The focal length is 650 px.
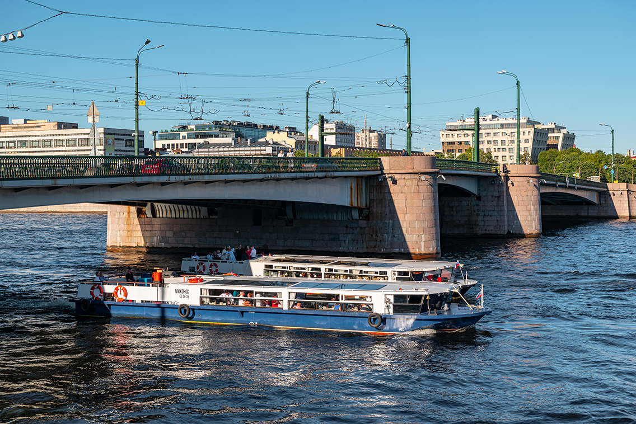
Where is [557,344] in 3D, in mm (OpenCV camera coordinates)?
(8936, 4943, 24438)

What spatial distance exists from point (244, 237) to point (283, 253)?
4.26 metres

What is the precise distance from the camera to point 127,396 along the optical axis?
62.4 feet

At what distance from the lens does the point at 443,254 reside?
166ft

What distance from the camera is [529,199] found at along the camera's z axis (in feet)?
212

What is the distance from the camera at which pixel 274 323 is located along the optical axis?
27.0 meters

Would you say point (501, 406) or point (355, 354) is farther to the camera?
point (355, 354)

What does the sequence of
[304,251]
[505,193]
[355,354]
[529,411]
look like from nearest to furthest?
1. [529,411]
2. [355,354]
3. [304,251]
4. [505,193]

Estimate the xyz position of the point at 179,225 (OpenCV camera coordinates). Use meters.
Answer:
(-11.33, 1.08, 53.50)

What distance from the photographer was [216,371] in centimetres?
2148

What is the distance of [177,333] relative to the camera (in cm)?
2647

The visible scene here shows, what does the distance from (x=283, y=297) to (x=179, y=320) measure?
193 inches

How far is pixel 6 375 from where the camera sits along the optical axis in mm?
20812

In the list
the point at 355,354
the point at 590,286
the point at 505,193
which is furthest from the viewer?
the point at 505,193

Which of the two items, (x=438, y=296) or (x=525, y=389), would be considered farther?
(x=438, y=296)

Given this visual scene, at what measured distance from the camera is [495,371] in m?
21.5

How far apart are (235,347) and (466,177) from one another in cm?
4170

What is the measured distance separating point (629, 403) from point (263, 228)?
120ft

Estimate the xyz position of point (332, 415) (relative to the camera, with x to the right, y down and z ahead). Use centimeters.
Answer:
(39, 554, 1777)

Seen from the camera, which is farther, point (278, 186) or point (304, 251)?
point (304, 251)

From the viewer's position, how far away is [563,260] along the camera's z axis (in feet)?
156

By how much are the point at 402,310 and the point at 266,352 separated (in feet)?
19.0

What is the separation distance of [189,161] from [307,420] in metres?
21.4
